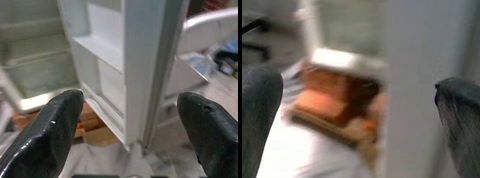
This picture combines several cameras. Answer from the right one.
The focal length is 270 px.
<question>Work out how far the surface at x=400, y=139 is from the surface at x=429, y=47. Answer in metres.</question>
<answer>approx. 0.18 metres</answer>
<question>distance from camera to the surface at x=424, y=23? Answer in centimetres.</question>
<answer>approx. 29 centimetres</answer>
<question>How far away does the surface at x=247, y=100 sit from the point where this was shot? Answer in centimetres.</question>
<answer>approx. 7 centimetres</answer>
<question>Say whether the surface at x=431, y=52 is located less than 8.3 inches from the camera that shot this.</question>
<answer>no</answer>
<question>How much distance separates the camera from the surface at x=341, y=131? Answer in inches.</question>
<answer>approx. 38 inches</answer>
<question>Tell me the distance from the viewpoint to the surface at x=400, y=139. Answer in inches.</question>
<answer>approx. 17 inches</answer>
